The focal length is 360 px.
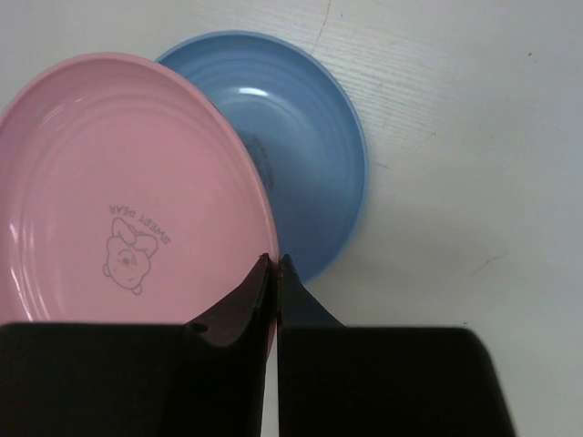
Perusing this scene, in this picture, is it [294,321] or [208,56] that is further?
[208,56]

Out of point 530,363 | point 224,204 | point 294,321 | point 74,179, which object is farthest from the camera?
point 530,363

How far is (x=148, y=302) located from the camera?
180 mm

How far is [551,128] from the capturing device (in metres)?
0.25

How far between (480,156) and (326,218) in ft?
0.40

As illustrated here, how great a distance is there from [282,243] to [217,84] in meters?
0.14

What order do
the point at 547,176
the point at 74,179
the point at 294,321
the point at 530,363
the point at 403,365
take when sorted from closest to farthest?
the point at 403,365 → the point at 294,321 → the point at 74,179 → the point at 547,176 → the point at 530,363

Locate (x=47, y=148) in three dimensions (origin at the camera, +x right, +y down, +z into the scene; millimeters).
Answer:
(-124, -38, 179)

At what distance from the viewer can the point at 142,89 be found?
156 millimetres

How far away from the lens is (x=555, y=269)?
0.876ft

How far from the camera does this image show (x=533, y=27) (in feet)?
0.78

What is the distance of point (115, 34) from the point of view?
0.28 m

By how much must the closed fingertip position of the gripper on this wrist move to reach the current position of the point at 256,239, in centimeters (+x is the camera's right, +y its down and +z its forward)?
(-0.9, -1.0, 0.6)

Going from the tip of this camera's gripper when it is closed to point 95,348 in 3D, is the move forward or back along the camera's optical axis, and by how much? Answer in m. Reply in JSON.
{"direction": "back", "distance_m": 0.117}

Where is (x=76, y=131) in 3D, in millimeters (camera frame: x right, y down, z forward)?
(-105, -45, 173)

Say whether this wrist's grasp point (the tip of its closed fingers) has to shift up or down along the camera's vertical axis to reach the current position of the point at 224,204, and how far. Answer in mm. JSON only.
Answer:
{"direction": "up", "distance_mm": 25}

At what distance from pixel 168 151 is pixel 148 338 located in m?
0.14

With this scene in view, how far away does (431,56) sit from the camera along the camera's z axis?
25.2cm

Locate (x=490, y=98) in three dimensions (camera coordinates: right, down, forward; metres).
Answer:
(0.141, -0.089, 0.251)

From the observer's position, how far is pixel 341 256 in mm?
292

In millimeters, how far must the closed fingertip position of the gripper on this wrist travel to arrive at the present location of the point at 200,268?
41

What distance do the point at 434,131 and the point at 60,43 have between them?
31.2cm

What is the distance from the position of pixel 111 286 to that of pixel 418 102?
0.23 m

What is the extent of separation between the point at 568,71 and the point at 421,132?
102 millimetres

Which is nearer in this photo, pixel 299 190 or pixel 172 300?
pixel 172 300

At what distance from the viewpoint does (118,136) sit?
167 mm

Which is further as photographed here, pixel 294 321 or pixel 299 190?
pixel 299 190
